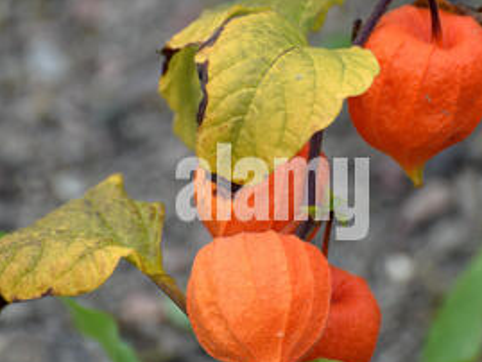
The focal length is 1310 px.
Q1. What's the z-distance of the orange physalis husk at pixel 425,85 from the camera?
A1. 0.395 m

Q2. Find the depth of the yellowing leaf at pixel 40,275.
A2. 0.396 m

